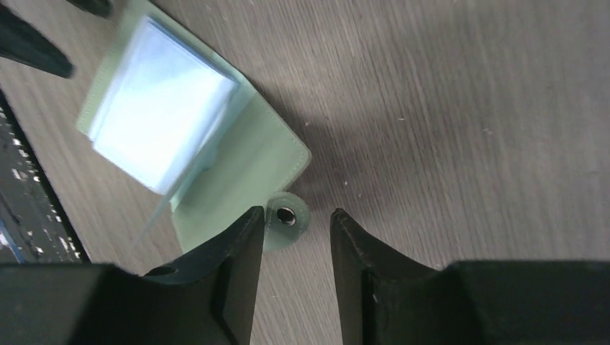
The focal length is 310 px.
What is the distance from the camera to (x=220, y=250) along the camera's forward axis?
0.299ft

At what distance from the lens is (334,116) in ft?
0.617

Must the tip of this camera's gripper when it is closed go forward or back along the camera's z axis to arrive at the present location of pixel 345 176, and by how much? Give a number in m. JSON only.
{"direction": "forward", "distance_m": 0.048}

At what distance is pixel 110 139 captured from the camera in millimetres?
210

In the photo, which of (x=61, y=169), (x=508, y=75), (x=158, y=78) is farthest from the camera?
(x=61, y=169)

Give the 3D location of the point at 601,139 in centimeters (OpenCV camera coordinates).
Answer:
(16.0, -2.0, 16.4)

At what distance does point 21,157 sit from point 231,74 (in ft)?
0.633

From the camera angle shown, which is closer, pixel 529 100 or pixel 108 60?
pixel 529 100

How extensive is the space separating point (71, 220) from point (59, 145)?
2.46 inches

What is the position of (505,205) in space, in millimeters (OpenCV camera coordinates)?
(121, 18, 183)

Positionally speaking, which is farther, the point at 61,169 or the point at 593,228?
the point at 61,169

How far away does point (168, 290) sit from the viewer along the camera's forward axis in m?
0.045

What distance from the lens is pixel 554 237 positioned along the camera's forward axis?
18.3cm

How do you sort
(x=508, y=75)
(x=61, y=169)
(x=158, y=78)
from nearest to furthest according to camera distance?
1. (x=508, y=75)
2. (x=158, y=78)
3. (x=61, y=169)

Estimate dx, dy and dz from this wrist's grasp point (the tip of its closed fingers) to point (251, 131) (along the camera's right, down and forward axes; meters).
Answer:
(-0.029, -0.046, 0.049)

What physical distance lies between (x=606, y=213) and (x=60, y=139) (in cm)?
36.3

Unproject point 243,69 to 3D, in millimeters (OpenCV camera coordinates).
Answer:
(-36, -66, 191)

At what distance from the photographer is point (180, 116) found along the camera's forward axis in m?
0.196

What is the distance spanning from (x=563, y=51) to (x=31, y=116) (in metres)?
0.346

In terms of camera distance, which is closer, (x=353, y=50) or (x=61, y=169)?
(x=353, y=50)

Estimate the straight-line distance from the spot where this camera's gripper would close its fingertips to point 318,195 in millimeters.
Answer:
57

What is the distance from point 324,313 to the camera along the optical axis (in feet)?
0.753

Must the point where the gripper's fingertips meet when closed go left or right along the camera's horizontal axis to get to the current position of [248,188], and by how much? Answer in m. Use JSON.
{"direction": "left", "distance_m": 0.032}

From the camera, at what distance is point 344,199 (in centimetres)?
20.2

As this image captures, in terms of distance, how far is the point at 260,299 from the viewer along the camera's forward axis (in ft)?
0.778

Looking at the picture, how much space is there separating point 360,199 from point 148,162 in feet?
0.471

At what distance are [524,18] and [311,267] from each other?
0.191 metres
